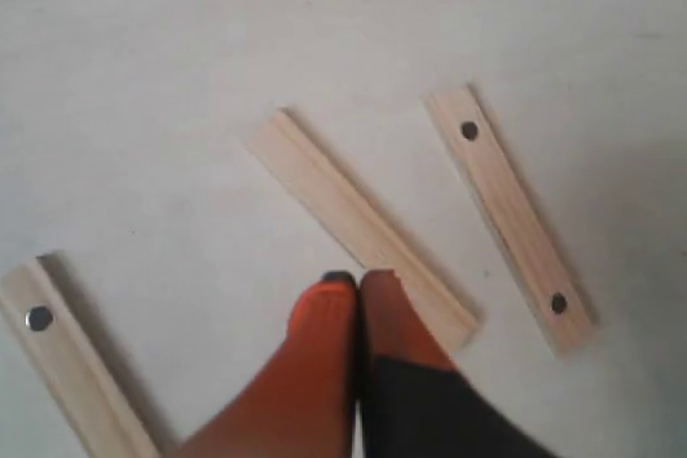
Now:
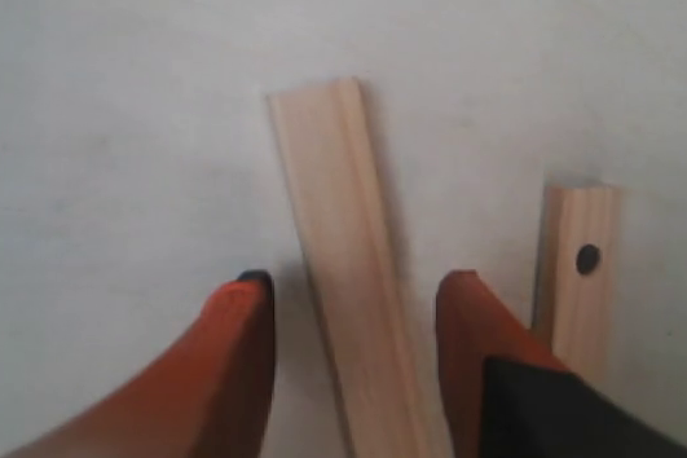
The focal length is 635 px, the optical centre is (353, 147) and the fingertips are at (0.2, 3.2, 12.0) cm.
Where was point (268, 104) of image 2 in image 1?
[246, 146]
